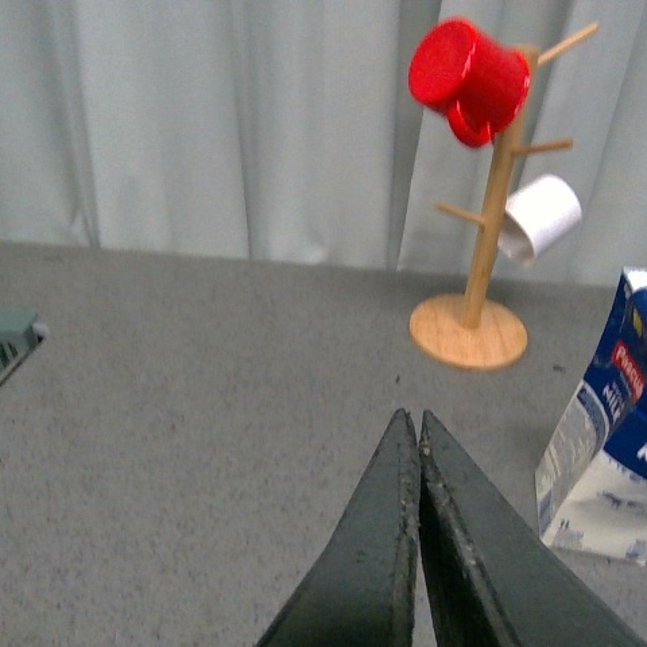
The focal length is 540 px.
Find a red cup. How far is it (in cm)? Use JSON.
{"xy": [467, 77], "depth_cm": 38.4}
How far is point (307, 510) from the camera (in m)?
0.403
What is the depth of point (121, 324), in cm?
58.2
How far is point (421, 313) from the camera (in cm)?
61.1
